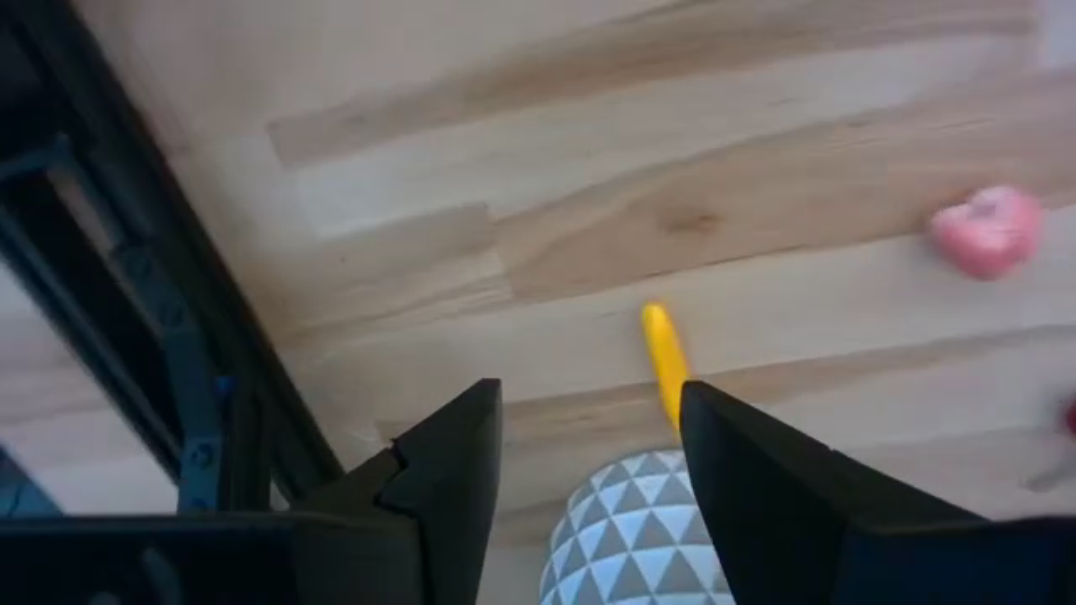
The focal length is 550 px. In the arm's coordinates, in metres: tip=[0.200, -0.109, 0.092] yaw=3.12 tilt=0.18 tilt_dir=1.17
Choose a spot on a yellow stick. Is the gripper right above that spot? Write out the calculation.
Yellow stick: pixel (666, 352)
Where the gripper would land: (589, 226)
Gap right in the image ≈ 0.031 m
Gap up in the image ≈ -0.046 m
Image right, in the arm's axes = (cos(yaw), sin(yaw)) = (cos(3.12), sin(3.12)) = (-1.000, 0.022)
Image up, in the arm's axes = (-sin(yaw), cos(yaw)) = (-0.022, -1.000)
Move = gap right · image right + gap up · image up = 0.031 · (-1.000, 0.022) + (-0.046) · (-0.022, -1.000) = (-0.030, 0.047) m
Target = tip + move = (0.200, -0.109) + (-0.030, 0.047) = (0.170, -0.062) m
Length of the move = √((-0.030)² + 0.047²) = 0.056 m
Lined up (within 0.02 m)? 0.056 ≥ 0.02, so no
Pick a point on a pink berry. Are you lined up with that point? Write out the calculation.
Pink berry: pixel (987, 234)
Where the gripper would land: (589, 226)
Gap right in the image ≈ 0.118 m
Gap up in the image ≈ 0.010 m
Image right, in the arm's axes = (cos(yaw), sin(yaw)) = (cos(3.12), sin(3.12)) = (-1.000, 0.022)
Image up, in the arm's axes = (-sin(yaw), cos(yaw)) = (-0.022, -1.000)
Move = gap right · image right + gap up · image up = 0.118 · (-1.000, 0.022) + 0.010 · (-0.022, -1.000) = (-0.118, -0.007) m
Target = tip + move = (0.200, -0.109) + (-0.118, -0.007) = (0.082, -0.116) m
Length of the move = √((-0.118)² + (-0.007)²) = 0.118 m
Lined up (within 0.02 m)? 0.118 ≥ 0.02, so no
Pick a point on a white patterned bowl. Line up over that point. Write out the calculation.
White patterned bowl: pixel (648, 530)
Where the gripper would land: (589, 226)
Gap right in the image ≈ 0.025 m
Gap up in the image ≈ -0.096 m
Image right, in the arm's axes = (cos(yaw), sin(yaw)) = (cos(3.12), sin(3.12)) = (-1.000, 0.022)
Image up, in the arm's axes = (-sin(yaw), cos(yaw)) = (-0.022, -1.000)
Move = gap right · image right + gap up · image up = 0.025 · (-1.000, 0.022) + (-0.096) · (-0.022, -1.000) = (-0.023, 0.097) m
Target = tip + move = (0.200, -0.109) + (-0.023, 0.097) = (0.177, -0.012) m
Length of the move = √((-0.023)² + 0.097²) = 0.100 m
Lined up to begin with (within 0.02 m)? 0.100 ≥ 0.02, so no
